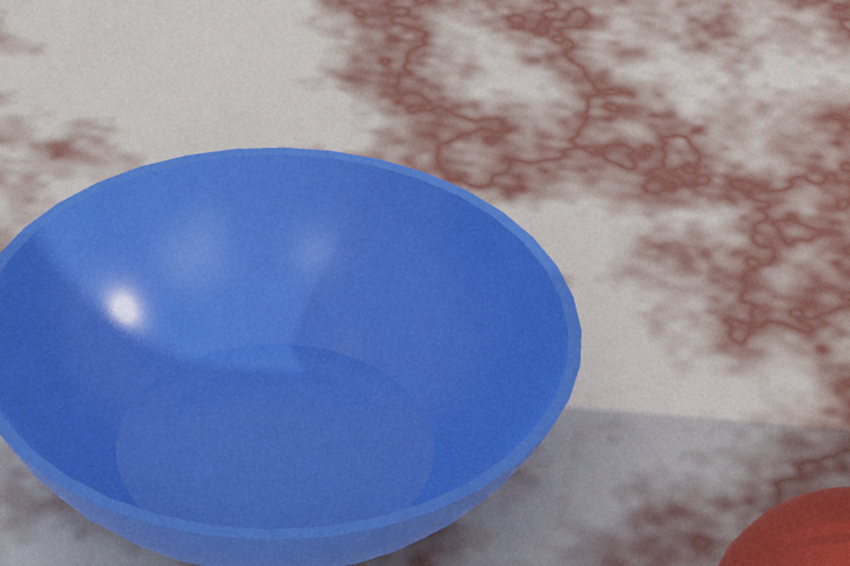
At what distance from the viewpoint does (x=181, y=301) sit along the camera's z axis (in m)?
0.62

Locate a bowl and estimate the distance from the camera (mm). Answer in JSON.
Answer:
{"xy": [279, 355], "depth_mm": 621}

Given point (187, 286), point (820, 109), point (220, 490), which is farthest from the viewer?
point (820, 109)

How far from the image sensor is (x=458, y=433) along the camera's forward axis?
59.5 cm

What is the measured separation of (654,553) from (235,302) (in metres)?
0.12

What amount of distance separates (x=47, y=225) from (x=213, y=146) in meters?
0.10

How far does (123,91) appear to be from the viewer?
71.3 centimetres

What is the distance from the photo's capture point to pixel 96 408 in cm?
59.7

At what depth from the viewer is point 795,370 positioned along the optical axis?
2.068 ft

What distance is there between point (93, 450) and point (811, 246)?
0.649ft

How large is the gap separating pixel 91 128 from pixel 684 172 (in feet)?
0.52

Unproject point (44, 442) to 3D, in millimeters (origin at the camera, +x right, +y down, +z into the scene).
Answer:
(-83, 35, 571)

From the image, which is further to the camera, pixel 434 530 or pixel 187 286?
pixel 187 286

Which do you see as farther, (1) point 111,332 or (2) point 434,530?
(1) point 111,332

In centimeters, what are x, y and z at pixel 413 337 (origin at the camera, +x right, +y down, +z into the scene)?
(-0.3, 1.3, 61.7)

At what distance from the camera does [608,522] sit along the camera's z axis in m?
0.59

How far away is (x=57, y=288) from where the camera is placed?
0.60 m

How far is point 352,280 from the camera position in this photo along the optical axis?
625mm
